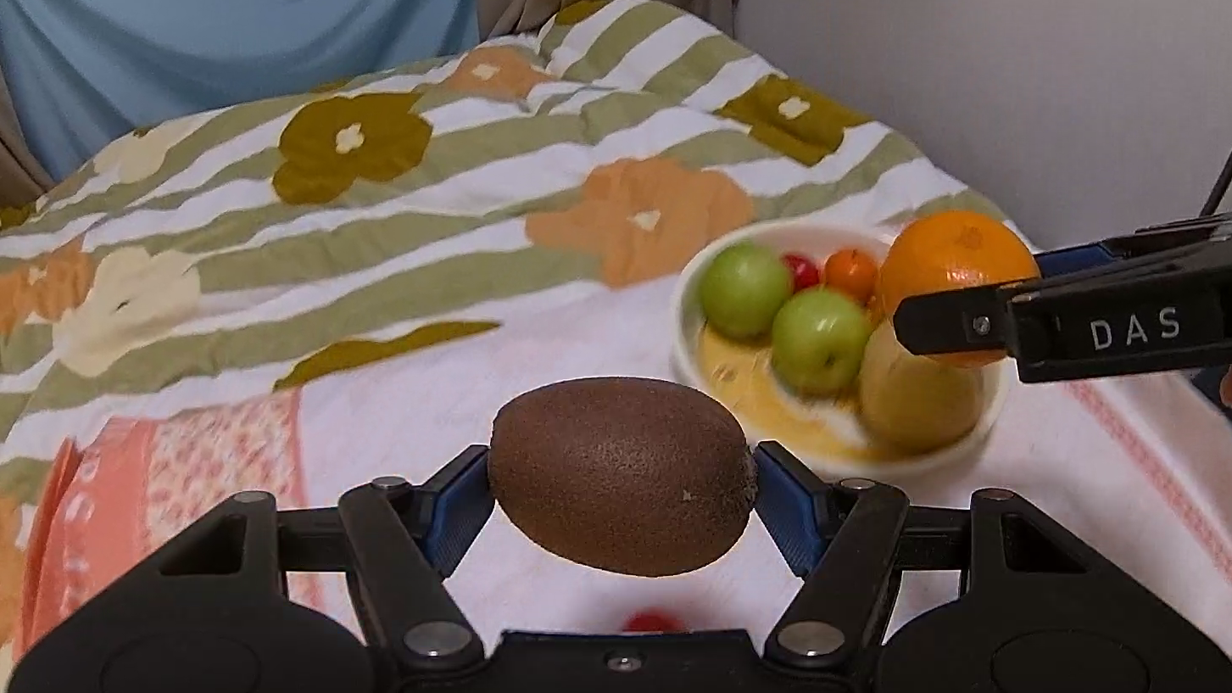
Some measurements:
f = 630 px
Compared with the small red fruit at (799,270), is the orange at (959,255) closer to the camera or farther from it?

Closer.

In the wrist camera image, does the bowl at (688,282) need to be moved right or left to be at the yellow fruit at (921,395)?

Right.

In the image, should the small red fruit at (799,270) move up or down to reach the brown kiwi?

Down.

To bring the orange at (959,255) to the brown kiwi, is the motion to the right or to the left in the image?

Left.

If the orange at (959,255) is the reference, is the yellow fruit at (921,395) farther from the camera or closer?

Farther.

